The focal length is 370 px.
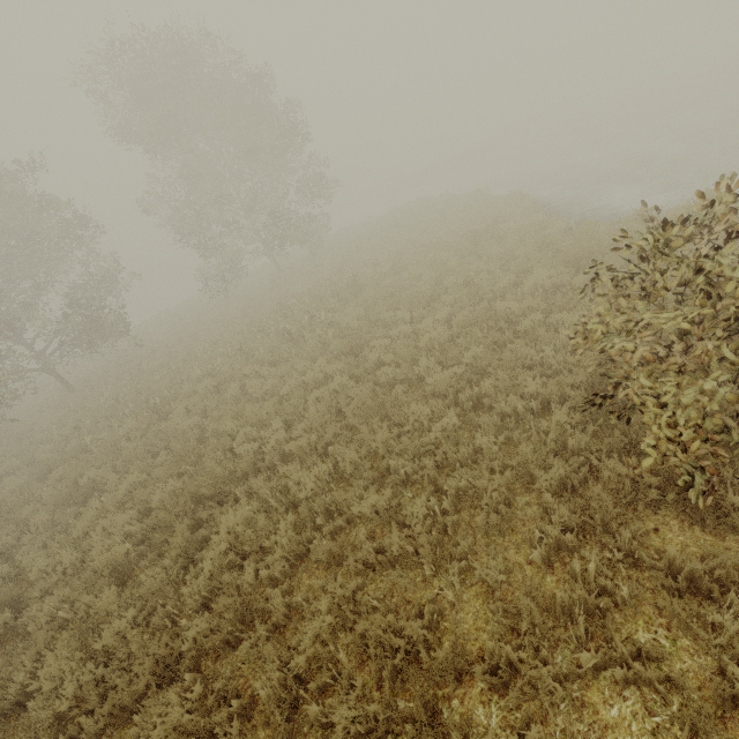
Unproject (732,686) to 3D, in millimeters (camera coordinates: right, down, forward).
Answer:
(2478, 2163, 2521)

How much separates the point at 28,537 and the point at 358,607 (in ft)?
27.5

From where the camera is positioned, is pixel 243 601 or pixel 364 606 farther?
pixel 243 601

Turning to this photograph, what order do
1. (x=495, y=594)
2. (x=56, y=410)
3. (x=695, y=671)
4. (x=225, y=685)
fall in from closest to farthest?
(x=695, y=671)
(x=495, y=594)
(x=225, y=685)
(x=56, y=410)

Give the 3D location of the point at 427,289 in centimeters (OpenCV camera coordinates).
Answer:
(189, -260, 1196)

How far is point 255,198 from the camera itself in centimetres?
2161

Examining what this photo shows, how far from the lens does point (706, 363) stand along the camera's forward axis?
10.8 ft

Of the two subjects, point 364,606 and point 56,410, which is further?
point 56,410

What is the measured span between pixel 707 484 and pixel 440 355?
4.89 m

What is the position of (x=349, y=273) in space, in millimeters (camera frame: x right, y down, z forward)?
(-927, -4424, 16953)

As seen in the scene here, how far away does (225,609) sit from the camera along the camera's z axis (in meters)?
4.54

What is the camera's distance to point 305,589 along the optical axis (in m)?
4.86

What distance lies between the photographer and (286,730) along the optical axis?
11.4 ft

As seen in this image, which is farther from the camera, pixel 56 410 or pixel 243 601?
pixel 56 410

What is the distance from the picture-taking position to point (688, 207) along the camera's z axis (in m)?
8.77

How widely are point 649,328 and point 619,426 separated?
162 centimetres

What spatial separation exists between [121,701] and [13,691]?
1.92 metres

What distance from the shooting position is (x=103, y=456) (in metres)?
10.4

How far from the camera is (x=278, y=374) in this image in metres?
10.6

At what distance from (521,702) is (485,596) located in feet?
2.95

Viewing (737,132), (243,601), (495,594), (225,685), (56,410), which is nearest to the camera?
(495,594)

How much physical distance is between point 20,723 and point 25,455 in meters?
11.8
